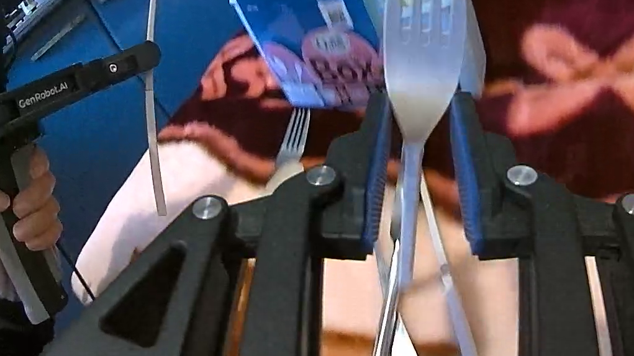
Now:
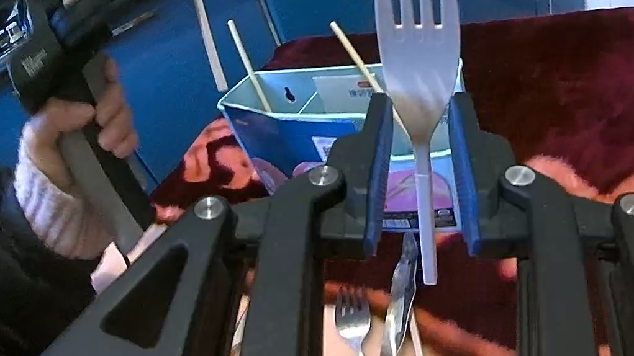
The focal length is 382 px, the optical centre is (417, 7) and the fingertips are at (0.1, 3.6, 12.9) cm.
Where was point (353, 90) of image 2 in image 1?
out of view
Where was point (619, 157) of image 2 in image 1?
[616, 23]
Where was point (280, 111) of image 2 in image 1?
out of view
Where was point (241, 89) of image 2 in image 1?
out of view
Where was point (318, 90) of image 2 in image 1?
out of view
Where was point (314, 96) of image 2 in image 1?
out of view
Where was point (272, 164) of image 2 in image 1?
[283, 46]
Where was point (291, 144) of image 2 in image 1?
[299, 17]
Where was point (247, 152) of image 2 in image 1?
[260, 46]
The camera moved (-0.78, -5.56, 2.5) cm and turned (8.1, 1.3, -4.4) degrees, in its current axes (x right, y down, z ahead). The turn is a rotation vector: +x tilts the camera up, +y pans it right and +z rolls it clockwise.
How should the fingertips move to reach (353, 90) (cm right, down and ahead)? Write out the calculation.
Same point in image 1: out of view, so can't triangulate
Depth ≈ 29.0 cm
Right of the camera ≈ -5.0 cm
Down from the camera ≈ 6.5 cm
From the fingertips = (right, down, depth) - fingertips = (-5.0, 6.5, 29.0) - (0.1, 3.6, 12.9) = (-5.1, 2.9, 16.1) cm
If I closed now, would that point be between the fingertips? no
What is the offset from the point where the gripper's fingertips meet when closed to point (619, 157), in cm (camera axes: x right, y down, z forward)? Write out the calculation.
Same point in image 1: (616, 23)
Lens distortion: too large to triangulate
Depth ≈ 26.4 cm
Right of the camera ≈ 16.5 cm
Down from the camera ≈ 12.3 cm
From the fingertips = (right, down, depth) - fingertips = (16.5, 12.3, 26.4) - (0.1, 3.6, 12.9) = (16.4, 8.7, 13.5) cm
If I closed now, would that point be between the fingertips? no
